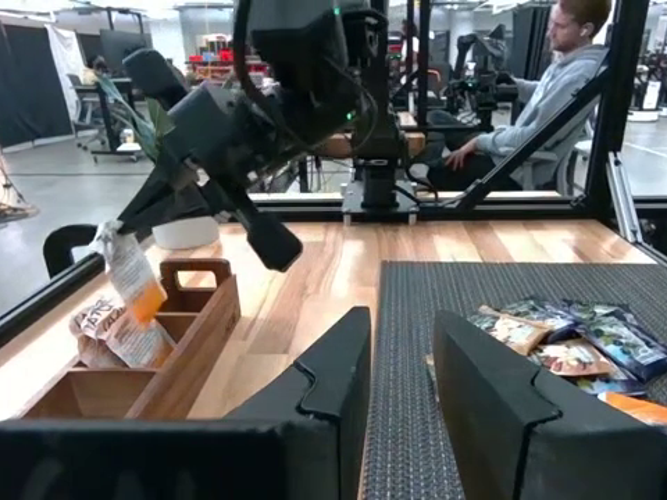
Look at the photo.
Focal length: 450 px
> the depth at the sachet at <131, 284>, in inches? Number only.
13.6
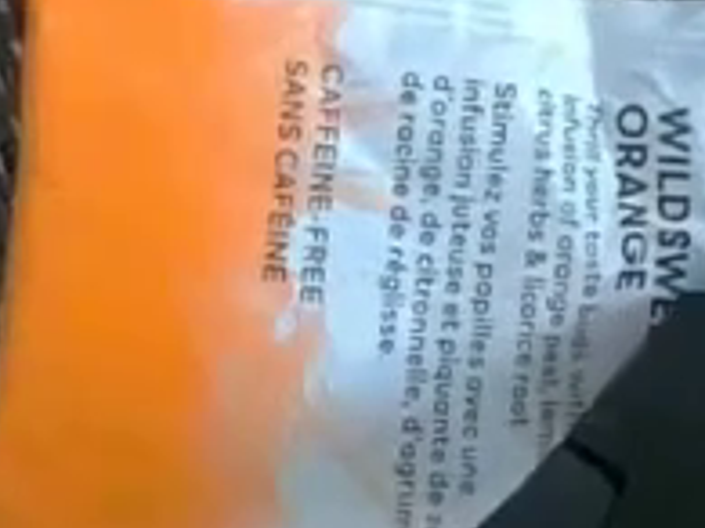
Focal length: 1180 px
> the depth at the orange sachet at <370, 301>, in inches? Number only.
4.5
